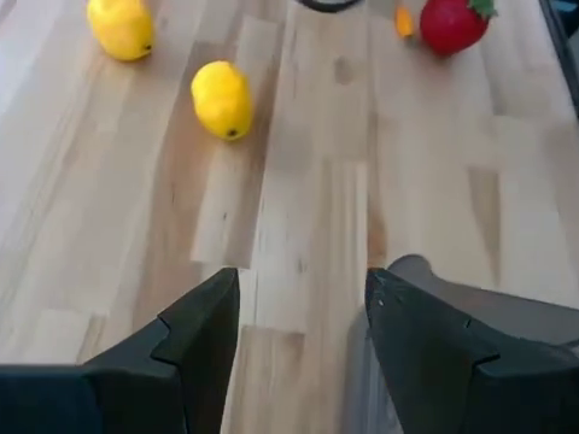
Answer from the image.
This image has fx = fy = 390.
Please report the offset of the lemon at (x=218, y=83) from the fingertips as a signed x, y, z triple in centimetres along the camera axes x right, y up, z backward.
(-5.1, 12.4, -19.1)
